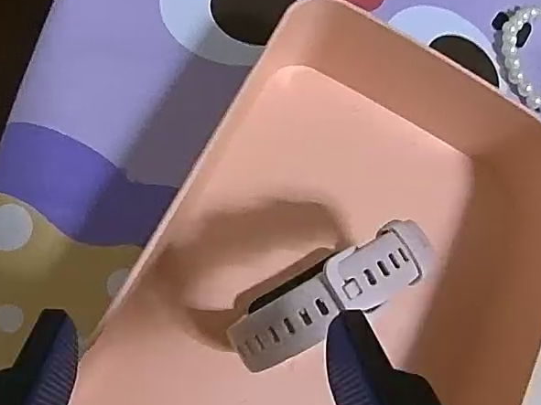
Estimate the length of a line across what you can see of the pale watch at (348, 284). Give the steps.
True span ≈ 6.2 cm
Edges: (239, 355), (424, 236)
Apparent span = sqrt((424 - 239)^2 + (355 - 236)^2) = 220 px
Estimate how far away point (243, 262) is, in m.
0.200
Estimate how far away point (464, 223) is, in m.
0.210
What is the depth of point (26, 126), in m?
0.214
